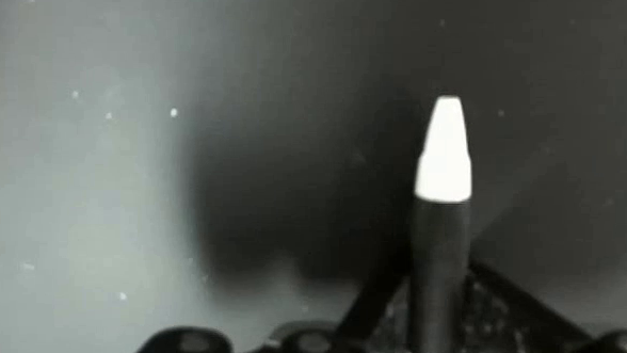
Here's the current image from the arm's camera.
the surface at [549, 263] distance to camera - 17.1 cm.
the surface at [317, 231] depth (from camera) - 16.4 cm.
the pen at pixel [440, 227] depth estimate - 15.3 cm.
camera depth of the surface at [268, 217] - 16.2 cm.
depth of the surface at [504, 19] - 15.4 cm.
